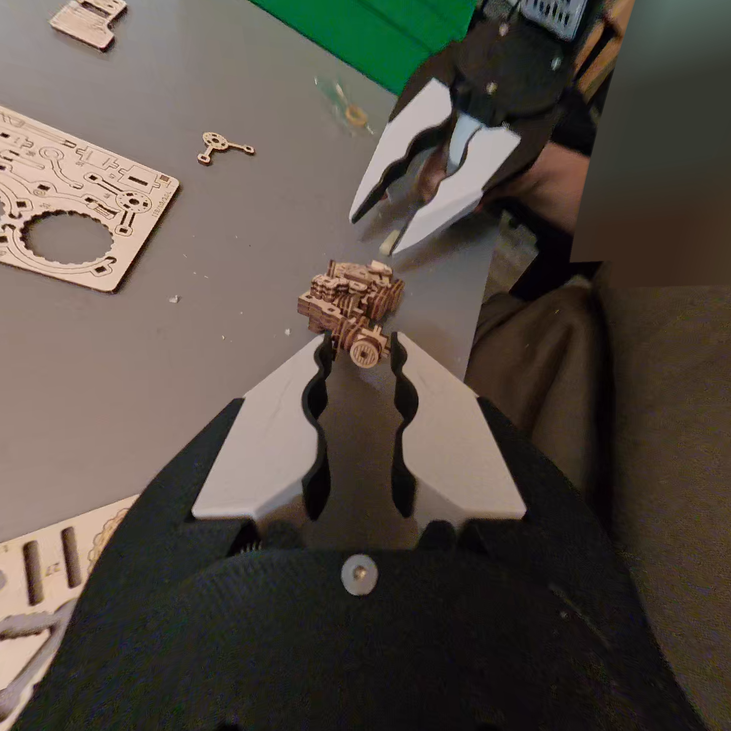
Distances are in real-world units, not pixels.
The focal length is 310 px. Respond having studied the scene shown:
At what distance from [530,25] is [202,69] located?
0.24 meters

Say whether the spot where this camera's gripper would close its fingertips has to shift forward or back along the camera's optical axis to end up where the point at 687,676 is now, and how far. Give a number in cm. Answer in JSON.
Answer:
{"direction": "back", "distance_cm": 5.7}

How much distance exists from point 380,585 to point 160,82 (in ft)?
1.06

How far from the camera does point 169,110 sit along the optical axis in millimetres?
210

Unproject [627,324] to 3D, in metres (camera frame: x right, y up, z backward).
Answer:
(0.145, 0.023, -0.170)

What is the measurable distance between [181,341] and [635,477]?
0.22 meters

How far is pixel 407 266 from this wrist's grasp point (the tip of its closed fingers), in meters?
0.12

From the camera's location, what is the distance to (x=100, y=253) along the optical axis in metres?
0.15

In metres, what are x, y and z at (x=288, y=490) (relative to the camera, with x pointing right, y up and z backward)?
(-0.017, -0.027, -0.067)

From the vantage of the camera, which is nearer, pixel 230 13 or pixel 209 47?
pixel 209 47

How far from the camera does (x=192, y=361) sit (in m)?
0.15

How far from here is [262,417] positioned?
0.09m

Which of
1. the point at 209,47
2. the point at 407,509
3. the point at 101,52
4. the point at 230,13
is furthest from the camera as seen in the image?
the point at 230,13

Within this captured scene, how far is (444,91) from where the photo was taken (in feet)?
0.64

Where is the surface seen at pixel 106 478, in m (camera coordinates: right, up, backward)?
(-0.104, -0.045, -0.123)

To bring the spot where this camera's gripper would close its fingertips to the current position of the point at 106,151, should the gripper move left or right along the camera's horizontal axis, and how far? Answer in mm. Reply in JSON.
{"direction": "left", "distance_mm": 148}

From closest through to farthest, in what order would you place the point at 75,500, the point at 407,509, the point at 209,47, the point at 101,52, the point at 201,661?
the point at 201,661 → the point at 407,509 → the point at 75,500 → the point at 101,52 → the point at 209,47

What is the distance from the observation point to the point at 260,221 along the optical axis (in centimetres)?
20.7

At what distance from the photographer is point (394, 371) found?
0.13 metres

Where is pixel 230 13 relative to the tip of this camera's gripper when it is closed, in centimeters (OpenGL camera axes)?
(-12.6, 31.5, -13.4)

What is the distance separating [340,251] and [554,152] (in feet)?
0.69

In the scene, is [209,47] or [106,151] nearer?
[106,151]

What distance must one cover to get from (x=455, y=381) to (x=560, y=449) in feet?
0.32

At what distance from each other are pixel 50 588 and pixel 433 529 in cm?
13.4

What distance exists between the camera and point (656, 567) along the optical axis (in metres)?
0.11

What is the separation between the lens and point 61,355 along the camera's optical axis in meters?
0.13

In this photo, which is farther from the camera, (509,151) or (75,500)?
(509,151)
